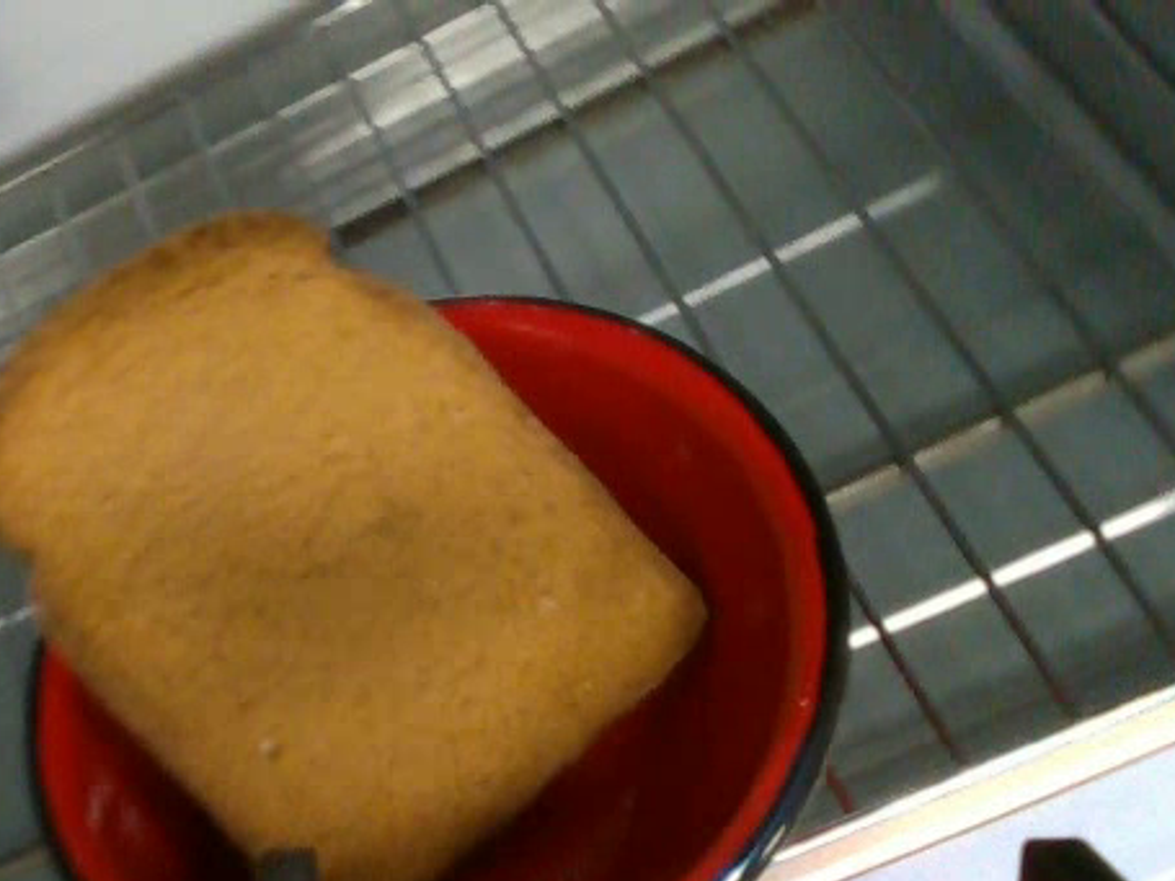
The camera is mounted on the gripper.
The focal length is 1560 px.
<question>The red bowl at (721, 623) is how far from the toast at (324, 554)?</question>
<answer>It comes to 8 centimeters.</answer>
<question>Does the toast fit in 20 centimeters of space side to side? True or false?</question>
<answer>True</answer>
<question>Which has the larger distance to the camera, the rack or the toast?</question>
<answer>Looks like the rack.</answer>
